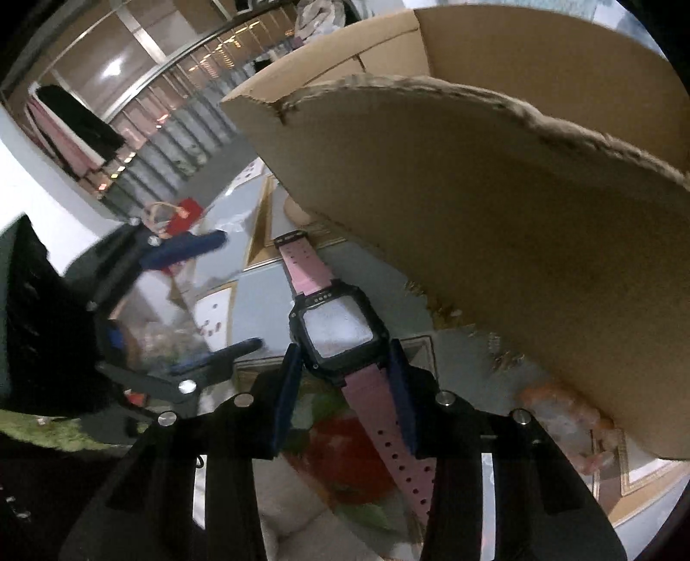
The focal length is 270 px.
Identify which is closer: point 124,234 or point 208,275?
point 124,234

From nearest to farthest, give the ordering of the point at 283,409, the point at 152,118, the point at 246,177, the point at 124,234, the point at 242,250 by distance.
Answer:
the point at 283,409 < the point at 124,234 < the point at 242,250 < the point at 246,177 < the point at 152,118

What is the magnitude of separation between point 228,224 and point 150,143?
237.4 centimetres

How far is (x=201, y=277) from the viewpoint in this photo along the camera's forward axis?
0.246 meters

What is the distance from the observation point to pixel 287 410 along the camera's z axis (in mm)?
89

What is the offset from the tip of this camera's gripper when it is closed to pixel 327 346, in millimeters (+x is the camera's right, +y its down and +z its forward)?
(-9, -5, 6)

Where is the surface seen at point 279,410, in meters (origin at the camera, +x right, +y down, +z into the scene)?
(-0.021, 0.042, 0.081)

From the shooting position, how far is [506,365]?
0.349 feet

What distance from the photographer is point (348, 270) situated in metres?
0.173

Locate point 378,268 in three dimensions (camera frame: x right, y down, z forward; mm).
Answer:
(23, -10, 164)

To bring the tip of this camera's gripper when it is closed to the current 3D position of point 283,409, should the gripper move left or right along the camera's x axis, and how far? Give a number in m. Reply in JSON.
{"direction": "left", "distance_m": 0.022}

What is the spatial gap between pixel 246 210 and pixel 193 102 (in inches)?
95.22

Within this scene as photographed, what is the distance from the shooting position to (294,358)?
112 millimetres

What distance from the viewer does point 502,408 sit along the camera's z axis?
0.318 feet

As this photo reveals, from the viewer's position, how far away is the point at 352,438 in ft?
0.395

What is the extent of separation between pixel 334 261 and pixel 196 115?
2.544 metres

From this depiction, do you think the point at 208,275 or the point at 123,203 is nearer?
the point at 208,275

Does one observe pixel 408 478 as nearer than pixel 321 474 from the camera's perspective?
Yes

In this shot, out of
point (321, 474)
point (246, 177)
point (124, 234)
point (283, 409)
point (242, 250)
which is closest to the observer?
point (283, 409)

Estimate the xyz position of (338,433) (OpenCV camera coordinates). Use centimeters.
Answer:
(-0.2, 7.8, 12.5)

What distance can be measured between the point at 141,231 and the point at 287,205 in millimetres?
135

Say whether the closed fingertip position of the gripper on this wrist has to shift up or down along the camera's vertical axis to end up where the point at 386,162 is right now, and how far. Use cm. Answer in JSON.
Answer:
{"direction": "up", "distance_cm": 6.7}

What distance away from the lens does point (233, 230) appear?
0.260 metres

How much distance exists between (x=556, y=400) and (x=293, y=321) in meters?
0.147

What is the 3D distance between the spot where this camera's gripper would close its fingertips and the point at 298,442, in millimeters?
59

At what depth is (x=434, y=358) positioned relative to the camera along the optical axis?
0.408 ft

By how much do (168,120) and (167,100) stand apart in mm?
201
